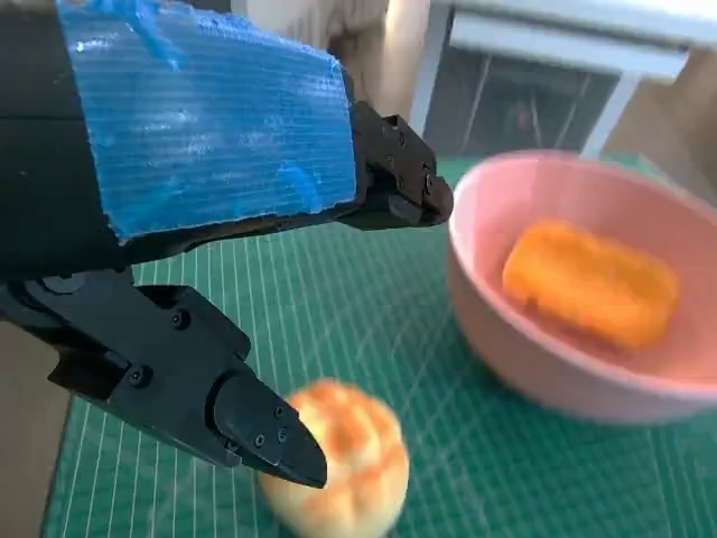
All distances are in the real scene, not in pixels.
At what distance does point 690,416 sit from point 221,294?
0.32 m

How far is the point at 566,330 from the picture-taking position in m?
0.31

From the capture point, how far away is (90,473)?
224 millimetres

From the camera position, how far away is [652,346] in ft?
0.95

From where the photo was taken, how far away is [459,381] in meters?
0.28

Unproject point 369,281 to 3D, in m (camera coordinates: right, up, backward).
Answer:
(0.009, -0.008, -0.339)

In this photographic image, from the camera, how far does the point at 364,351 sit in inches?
11.54

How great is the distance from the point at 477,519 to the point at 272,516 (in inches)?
4.15

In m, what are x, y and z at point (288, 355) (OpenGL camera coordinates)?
(-0.045, -0.055, -0.286)

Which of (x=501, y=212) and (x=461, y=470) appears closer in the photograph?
(x=461, y=470)

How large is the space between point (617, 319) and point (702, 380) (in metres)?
0.06

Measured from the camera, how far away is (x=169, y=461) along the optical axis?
232mm

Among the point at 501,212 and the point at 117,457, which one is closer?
the point at 117,457

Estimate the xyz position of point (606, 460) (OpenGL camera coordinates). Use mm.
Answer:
(147, -111, -256)

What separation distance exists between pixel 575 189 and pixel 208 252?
0.29 metres

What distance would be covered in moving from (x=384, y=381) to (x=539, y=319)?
0.423ft

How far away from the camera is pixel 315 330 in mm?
302

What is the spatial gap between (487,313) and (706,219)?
0.637 feet

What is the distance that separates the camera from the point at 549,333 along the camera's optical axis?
315 mm

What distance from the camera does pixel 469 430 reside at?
26.0cm

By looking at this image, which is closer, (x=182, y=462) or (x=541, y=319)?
(x=182, y=462)
